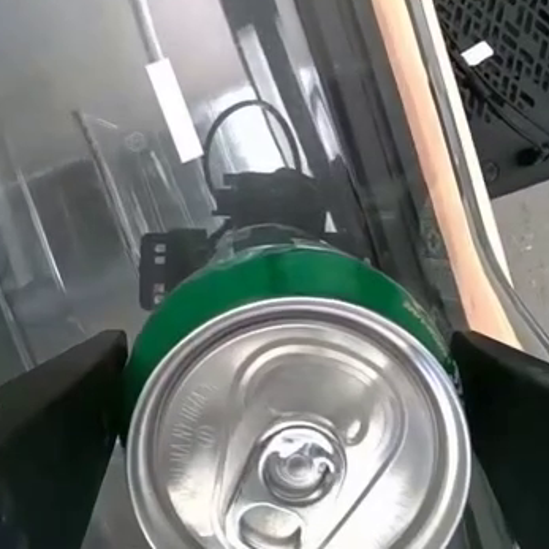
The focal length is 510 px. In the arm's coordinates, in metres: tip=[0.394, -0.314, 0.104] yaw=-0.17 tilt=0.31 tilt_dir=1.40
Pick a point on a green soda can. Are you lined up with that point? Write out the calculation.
Green soda can: pixel (296, 407)
Spot straight below the gripper: (286, 353)
Error right in the image ~ -0.001 m
Error up in the image ~ -0.003 m
Image right, in the arm's axes = (cos(yaw), sin(yaw)) = (cos(-0.17), sin(-0.17)) = (0.986, -0.169)
Image up, in the arm's axes = (-sin(yaw), cos(yaw)) = (0.169, 0.986)
Move = error right * image right + error up * image up = -0.001 * (0.986, -0.169) + (-0.003) * (0.169, 0.986) = (-0.001, -0.003) m
New position = tip + move = (0.394, -0.314) + (-0.001, -0.003) = (0.393, -0.317) m
Distance to move = sqrt((-0.001)**2 + (-0.003)**2) = 0.003 m
Lined up (within 0.02 m)? 0.003 < 0.02, so yes
